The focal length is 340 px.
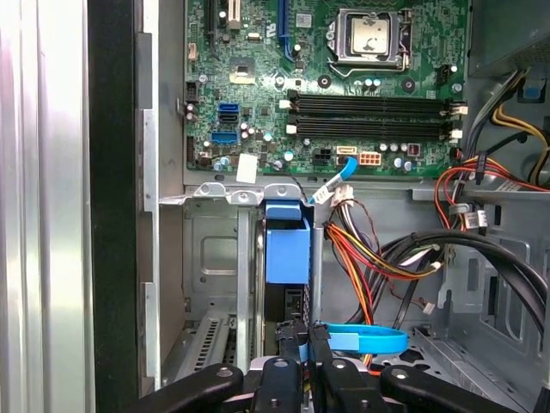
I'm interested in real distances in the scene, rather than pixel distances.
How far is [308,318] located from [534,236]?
16.7cm

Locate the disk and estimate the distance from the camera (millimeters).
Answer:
(287, 249), 164 millimeters

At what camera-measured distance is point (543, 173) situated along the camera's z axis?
31.1 cm

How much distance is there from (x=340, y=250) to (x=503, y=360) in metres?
0.146

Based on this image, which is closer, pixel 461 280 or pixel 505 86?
pixel 461 280

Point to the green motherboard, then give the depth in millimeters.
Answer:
(326, 77), 297 millimeters

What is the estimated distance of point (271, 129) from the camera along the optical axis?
0.299m

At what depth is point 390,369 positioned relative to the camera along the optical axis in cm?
11.0

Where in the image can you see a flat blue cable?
(365,337)

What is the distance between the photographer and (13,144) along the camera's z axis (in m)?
0.308

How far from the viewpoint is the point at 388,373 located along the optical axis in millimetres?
108

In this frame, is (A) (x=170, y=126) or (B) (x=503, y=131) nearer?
(A) (x=170, y=126)

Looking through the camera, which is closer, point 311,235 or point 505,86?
point 311,235

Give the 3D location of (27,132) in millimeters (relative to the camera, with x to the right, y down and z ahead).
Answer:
(-226, -71, 307)

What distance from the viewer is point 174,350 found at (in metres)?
0.258

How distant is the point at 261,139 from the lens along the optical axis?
299mm

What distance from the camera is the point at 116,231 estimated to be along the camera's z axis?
0.144m

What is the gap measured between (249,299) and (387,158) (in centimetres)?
19.7

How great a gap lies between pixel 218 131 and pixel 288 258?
170mm

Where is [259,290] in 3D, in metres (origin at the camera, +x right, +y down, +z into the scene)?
(-0.007, 0.040, 0.172)
